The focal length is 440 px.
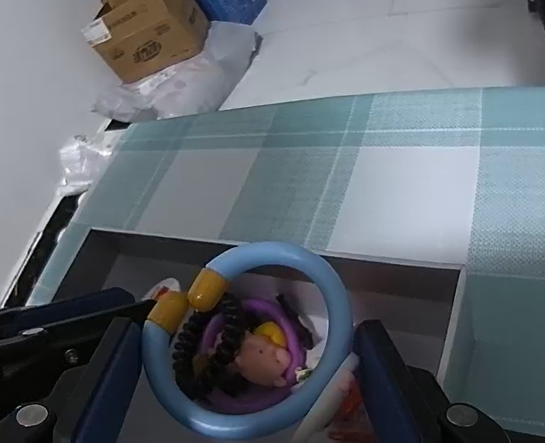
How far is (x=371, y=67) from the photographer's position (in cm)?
95.0

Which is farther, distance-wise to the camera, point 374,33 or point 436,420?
point 374,33

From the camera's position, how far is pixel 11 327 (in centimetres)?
15.6

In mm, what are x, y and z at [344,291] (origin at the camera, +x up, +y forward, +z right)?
(-19, 117, 19)

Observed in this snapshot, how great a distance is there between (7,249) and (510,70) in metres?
1.237

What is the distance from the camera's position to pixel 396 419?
80 mm

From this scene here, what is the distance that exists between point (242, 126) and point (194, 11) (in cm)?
92.8

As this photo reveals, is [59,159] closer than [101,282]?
No

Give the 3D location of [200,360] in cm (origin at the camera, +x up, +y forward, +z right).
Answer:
(-6.3, 18.9, -3.2)

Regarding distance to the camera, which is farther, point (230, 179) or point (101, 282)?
point (230, 179)

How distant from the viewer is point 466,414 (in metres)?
0.075

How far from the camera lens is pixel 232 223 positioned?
0.854ft

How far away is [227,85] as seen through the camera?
1.096 m

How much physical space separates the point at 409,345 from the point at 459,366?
4.3 centimetres

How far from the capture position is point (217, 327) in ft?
0.645

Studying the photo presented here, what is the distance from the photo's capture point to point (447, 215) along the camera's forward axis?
0.653ft

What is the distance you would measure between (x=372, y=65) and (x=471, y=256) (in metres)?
0.870
